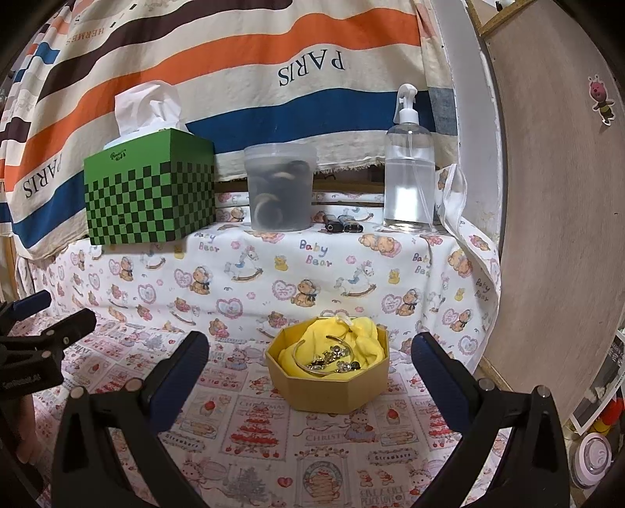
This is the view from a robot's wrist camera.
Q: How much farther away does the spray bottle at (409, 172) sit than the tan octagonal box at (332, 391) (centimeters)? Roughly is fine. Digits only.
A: 10
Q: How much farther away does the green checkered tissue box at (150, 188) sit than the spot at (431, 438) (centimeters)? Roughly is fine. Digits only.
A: 7
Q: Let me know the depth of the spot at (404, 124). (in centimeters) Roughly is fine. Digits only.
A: 25
